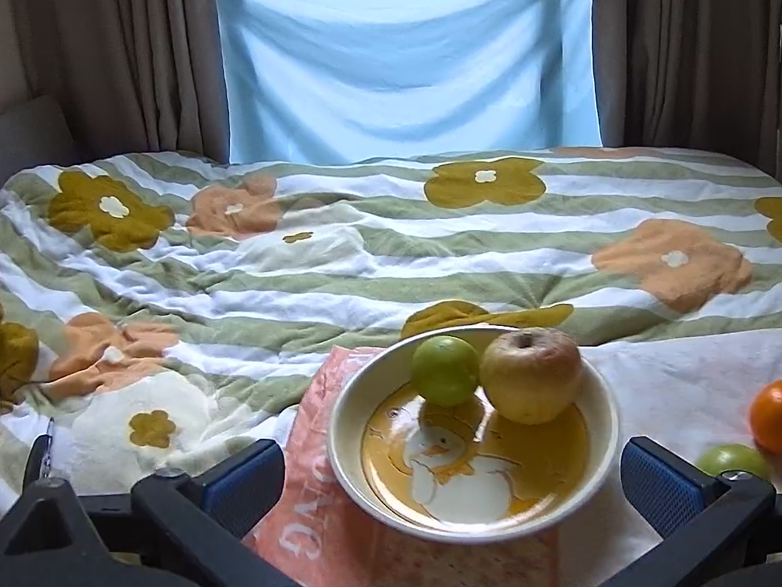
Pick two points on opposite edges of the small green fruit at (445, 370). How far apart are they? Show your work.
True size ≈ 5.1 cm
Edges: (445, 335), (445, 406)
Apparent size = 406 - 335 = 71 px
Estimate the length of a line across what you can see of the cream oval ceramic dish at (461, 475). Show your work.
True size ≈ 19.3 cm
Edges: (327, 446), (617, 423)
Apparent size = √((617 - 327)² + (446 - 423)²) = 291 px
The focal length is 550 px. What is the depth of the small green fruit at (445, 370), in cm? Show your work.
Depth = focal length × true size / apparent size = 550 × 5.1 / 71 = 39.5 cm
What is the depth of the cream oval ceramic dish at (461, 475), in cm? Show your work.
Depth = focal length × true size / apparent size = 550 × 19.3 / 291 = 36.5 cm
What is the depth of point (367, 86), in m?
1.500
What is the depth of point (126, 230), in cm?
102.4
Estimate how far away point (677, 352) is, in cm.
45.0
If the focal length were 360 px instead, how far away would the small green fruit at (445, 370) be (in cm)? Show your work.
Depth = focal length × true size / apparent size = 360 × 5.1 / 71 = 25.9 cm
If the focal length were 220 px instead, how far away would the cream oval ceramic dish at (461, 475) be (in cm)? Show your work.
Depth = focal length × true size / apparent size = 220 × 19.3 / 291 = 14.6 cm
